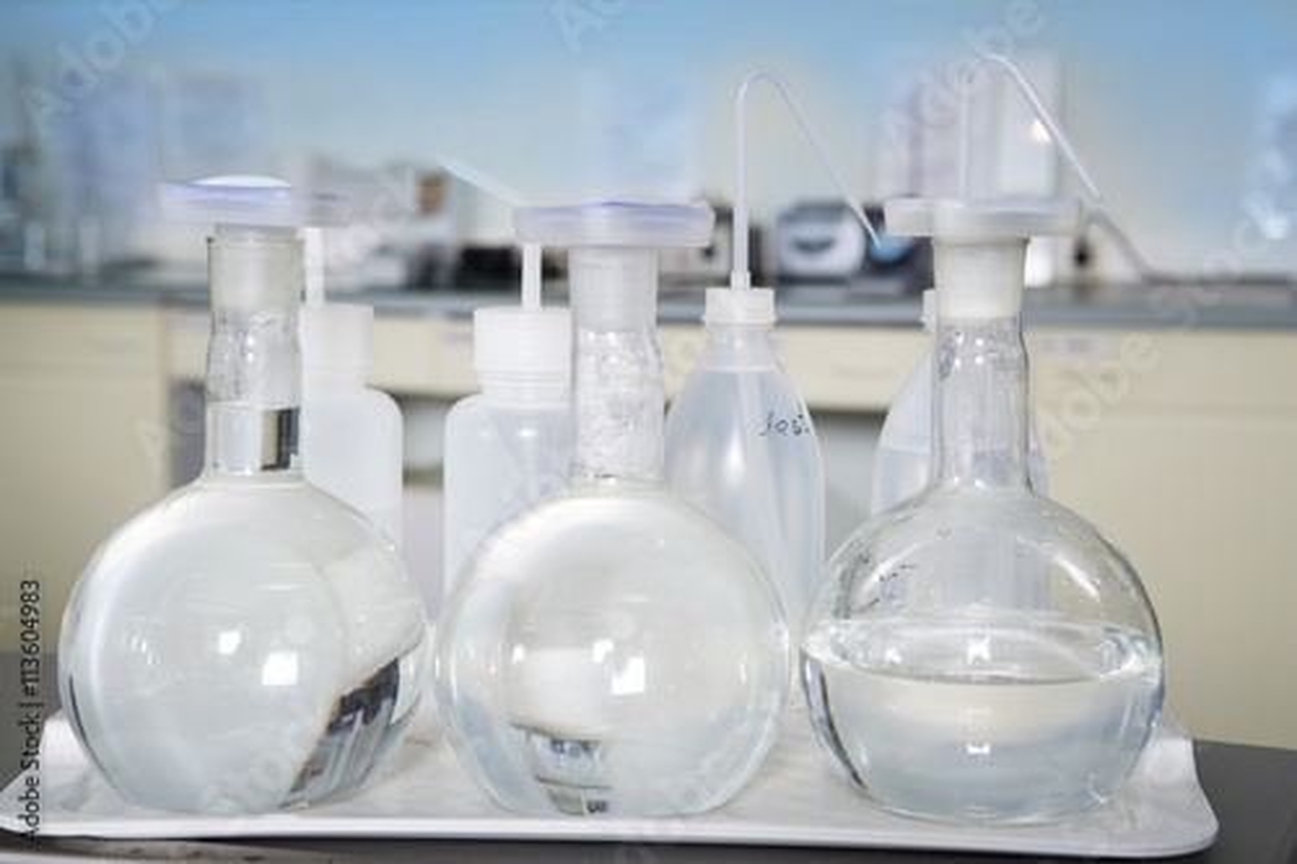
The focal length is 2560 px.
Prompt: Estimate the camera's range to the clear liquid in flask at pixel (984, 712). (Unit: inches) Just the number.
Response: 36.4

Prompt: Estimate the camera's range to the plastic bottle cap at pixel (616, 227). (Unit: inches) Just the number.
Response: 36.3

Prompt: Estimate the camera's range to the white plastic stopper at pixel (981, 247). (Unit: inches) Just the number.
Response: 37.0

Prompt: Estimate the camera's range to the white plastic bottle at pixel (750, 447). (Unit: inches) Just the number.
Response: 44.4

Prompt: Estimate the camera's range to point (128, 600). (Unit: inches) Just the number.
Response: 36.9

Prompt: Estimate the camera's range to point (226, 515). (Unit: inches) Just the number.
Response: 37.4

